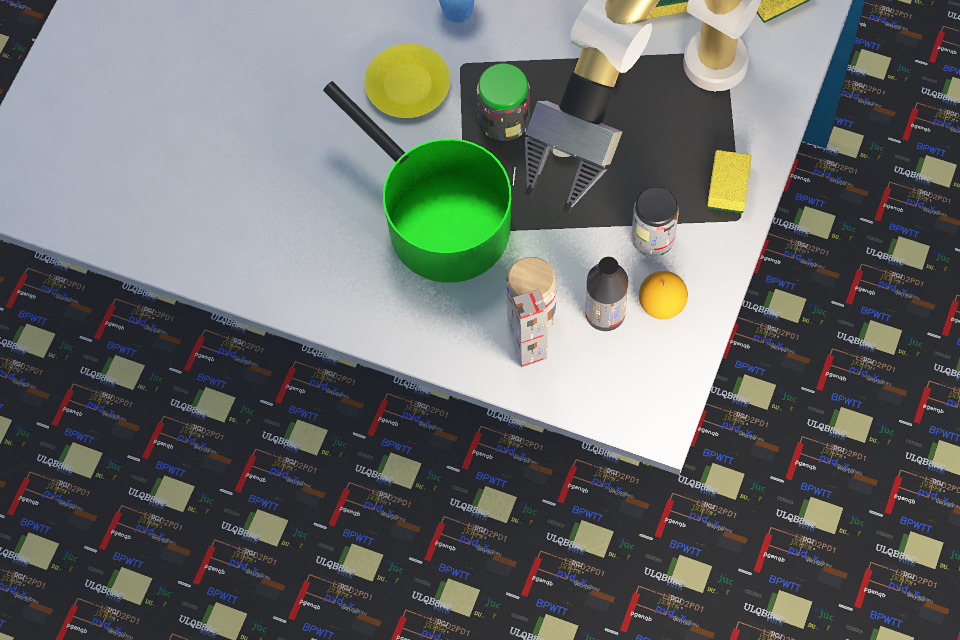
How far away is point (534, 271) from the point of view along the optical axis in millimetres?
3187

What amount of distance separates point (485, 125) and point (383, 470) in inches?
32.95

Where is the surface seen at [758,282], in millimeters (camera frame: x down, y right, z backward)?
(-73, 542, -4099)

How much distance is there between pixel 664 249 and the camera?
3.327 metres

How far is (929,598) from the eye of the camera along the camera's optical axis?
12.579ft

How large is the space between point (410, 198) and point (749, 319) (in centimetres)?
94.3

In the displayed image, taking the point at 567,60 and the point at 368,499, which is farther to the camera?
the point at 368,499

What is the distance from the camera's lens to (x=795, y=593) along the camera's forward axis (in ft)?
12.615

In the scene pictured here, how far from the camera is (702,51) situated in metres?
3.417

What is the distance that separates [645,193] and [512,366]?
1.110 feet

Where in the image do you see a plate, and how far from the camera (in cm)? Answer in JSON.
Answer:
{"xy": [407, 80], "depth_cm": 348.6}

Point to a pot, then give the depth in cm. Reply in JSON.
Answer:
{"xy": [441, 202], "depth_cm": 339.2}

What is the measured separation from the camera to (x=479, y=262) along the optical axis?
3298mm

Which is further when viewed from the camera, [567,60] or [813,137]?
[813,137]

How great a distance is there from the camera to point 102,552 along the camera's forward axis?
3914mm

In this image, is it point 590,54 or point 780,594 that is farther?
point 780,594

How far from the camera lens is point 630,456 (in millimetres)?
3234

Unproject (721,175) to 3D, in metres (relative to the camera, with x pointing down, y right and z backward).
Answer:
(-0.231, 0.386, -3.363)

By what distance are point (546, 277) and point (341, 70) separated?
0.579m
